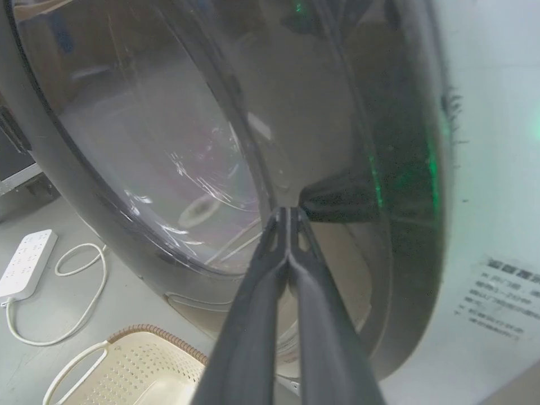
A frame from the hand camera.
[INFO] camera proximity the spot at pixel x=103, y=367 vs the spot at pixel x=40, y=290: The spot at pixel x=103, y=367
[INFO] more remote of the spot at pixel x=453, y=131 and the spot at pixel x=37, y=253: The spot at pixel x=37, y=253
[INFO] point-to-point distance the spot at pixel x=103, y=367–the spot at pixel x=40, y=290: 18.2in
